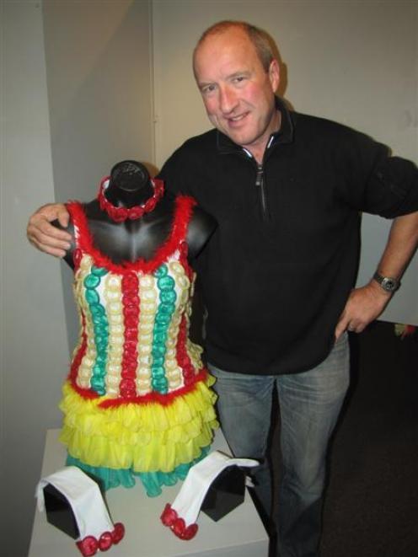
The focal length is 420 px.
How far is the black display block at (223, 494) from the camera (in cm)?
93.2
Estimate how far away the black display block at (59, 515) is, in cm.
85.7
